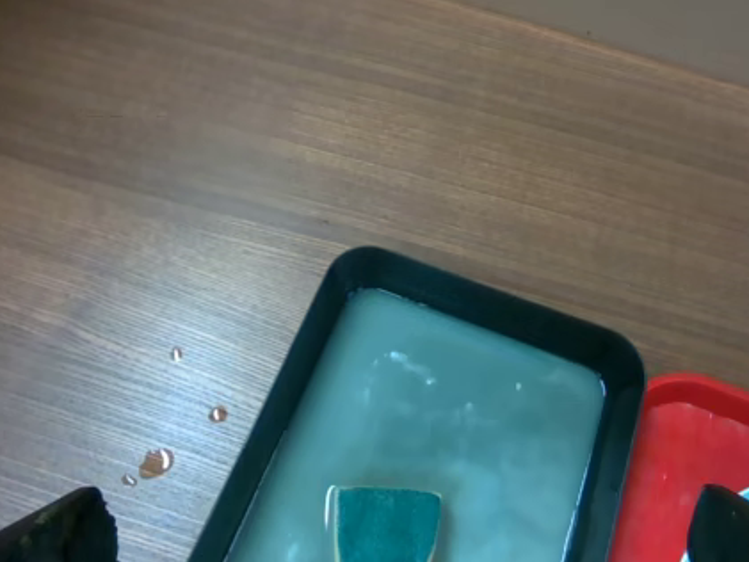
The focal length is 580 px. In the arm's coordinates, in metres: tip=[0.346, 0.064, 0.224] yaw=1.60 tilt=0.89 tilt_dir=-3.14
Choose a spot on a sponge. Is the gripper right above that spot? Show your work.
Sponge: pixel (388, 518)
Going straight down, the gripper lands at: (385, 558)
Offset right in the image: about 0.002 m
Offset up in the image: about 0.019 m
Image right, in the arm's axes = (cos(yaw), sin(yaw)) = (cos(1.60), sin(1.60)) = (-0.029, 1.000)
Image up, in the arm's axes = (-sin(yaw), cos(yaw)) = (-1.000, -0.029)
Move = offset right * image right + offset up * image up = 0.002 * (-0.029, 1.000) + 0.019 * (-1.000, -0.029) = (-0.019, 0.001) m
New position = tip + move = (0.346, 0.064) + (-0.019, 0.001) = (0.327, 0.065) m
Distance to move = sqrt((-0.019)^2 + 0.001^2) = 0.019 m
Lined up (within 0.02 m)? 0.019 < 0.02, so yes
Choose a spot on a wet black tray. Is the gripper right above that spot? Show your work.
Wet black tray: pixel (566, 337)
Going straight down, the gripper lands at: (385, 558)
Offset right in the image: about 0.106 m
Offset up in the image: about 0.122 m
Image right, in the arm's axes = (cos(yaw), sin(yaw)) = (cos(1.60), sin(1.60)) = (-0.029, 1.000)
Image up, in the arm's axes = (-sin(yaw), cos(yaw)) = (-1.000, -0.029)
Move = offset right * image right + offset up * image up = 0.106 * (-0.029, 1.000) + 0.122 * (-1.000, -0.029) = (-0.125, 0.102) m
New position = tip + move = (0.346, 0.064) + (-0.125, 0.102) = (0.221, 0.166) m
Distance to move = sqrt((-0.125)^2 + 0.102^2) = 0.161 m
Lined up (within 0.02 m)? 0.161 >= 0.02, so no
